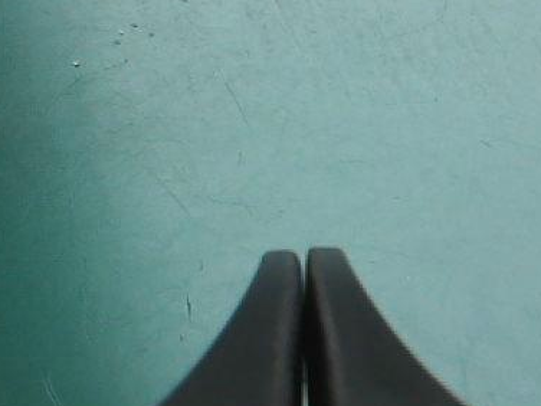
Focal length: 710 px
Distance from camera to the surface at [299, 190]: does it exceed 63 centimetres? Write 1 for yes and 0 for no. 0
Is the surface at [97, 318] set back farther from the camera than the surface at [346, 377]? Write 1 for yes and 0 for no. 1
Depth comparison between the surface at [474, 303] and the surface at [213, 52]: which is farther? the surface at [213, 52]
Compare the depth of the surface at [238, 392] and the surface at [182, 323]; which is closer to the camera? the surface at [238, 392]
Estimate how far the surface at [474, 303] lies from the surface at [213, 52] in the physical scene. roughly 16.5 centimetres
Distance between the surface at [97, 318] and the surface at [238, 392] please roughly 20.7 centimetres
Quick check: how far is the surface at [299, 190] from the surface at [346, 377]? roughly 22.4 centimetres
